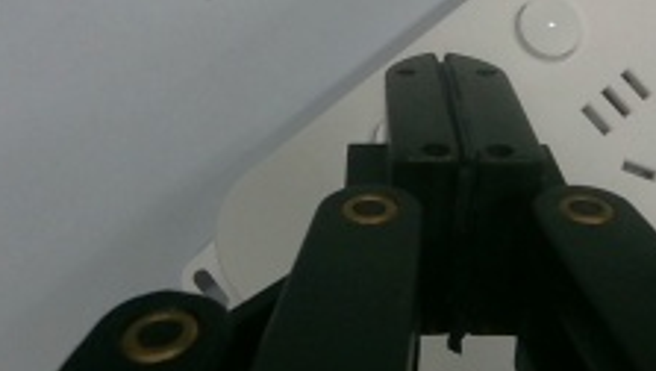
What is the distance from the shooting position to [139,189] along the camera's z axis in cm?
16.7

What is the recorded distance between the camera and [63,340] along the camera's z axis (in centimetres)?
16.2

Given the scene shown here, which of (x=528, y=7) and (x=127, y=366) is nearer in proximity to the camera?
(x=127, y=366)

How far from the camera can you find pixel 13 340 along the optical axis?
16.2 cm

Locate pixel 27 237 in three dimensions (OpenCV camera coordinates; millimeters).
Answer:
(-73, 12, 166)

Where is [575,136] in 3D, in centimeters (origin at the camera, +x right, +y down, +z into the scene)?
(5.4, -1.0, 13.4)

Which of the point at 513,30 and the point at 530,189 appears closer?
the point at 530,189

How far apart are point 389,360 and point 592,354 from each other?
0.021 m

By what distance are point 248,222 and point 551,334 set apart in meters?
0.075

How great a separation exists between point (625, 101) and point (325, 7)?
8.2cm

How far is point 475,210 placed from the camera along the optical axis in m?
0.085

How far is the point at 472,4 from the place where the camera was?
0.456ft

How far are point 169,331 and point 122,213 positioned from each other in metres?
0.107

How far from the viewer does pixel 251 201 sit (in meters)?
0.135

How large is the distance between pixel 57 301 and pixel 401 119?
0.109m

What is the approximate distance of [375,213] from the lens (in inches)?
3.13

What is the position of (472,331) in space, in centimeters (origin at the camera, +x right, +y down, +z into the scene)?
(2.0, 2.0, 8.9)

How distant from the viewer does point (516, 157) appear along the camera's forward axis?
0.083 meters

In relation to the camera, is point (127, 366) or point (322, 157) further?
point (322, 157)

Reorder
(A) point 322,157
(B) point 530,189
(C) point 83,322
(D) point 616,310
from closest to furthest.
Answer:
(D) point 616,310
(B) point 530,189
(A) point 322,157
(C) point 83,322

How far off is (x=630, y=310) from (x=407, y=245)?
0.024m

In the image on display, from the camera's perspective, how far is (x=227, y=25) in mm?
173

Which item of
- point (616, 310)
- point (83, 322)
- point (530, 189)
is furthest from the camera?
point (83, 322)
